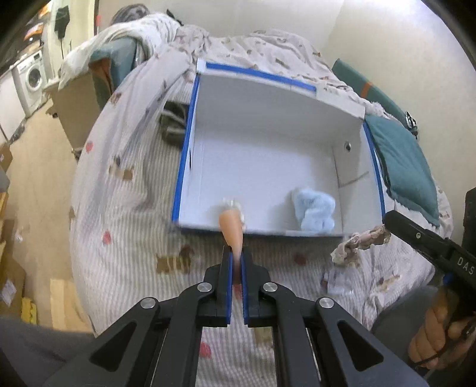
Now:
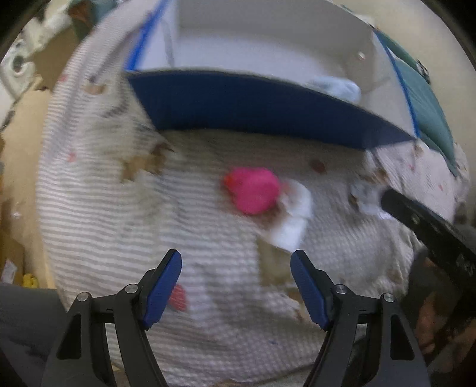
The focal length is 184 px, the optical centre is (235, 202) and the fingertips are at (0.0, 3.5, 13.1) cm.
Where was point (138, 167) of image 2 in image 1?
[169, 264]
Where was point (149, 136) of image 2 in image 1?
[176, 239]
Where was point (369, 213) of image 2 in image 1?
[336, 293]
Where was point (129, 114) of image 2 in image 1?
[156, 212]
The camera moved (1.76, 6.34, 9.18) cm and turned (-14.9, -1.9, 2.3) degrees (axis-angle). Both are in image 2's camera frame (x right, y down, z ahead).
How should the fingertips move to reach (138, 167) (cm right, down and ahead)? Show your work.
Same point in image 1: (169, 264)
Lens distortion: too large to triangulate
Depth by eye ≈ 16.1 cm
Right of the camera ≈ -9.7 cm
Down from the camera ≈ -3.5 cm
Offset = (right, down, depth) - fingertips = (-9.7, -3.5, 16.1) - (0.0, 3.5, 13.1) = (-9.7, -7.0, 3.0) cm
Between the fingers? no
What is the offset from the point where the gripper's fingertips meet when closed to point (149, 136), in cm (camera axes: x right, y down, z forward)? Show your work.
Same point in image 1: (176, 239)
Lens distortion: too large to triangulate
Depth by eye ≈ 18.4 cm
Right of the camera ≈ -9.9 cm
Down from the camera ≈ -7.5 cm
Offset = (right, down, depth) - fingertips = (-9.9, -7.5, 18.4) - (0.0, 3.5, 13.1) = (-9.9, -11.0, 5.3) cm
Between the fingers? no
